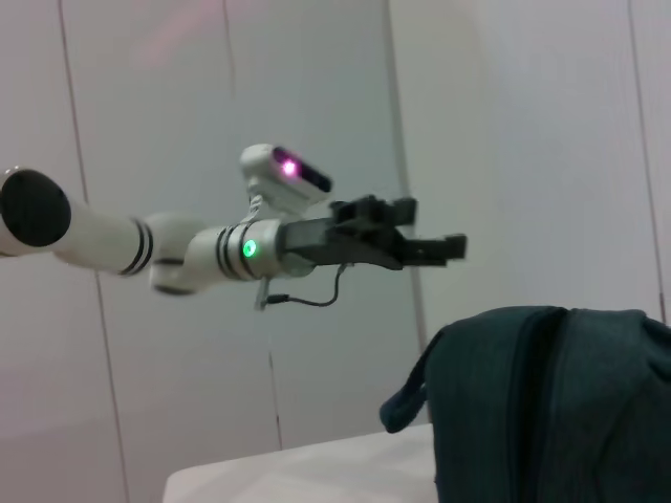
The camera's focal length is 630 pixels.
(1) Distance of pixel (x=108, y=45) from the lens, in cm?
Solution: around 143.3 cm
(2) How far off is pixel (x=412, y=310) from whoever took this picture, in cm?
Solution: around 149.5 cm
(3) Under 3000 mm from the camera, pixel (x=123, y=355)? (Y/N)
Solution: Y
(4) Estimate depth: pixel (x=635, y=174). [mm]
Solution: around 693 mm
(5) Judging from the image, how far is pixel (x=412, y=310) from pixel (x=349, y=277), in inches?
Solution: around 6.6 in
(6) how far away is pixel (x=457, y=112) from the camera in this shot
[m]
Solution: around 1.130 m
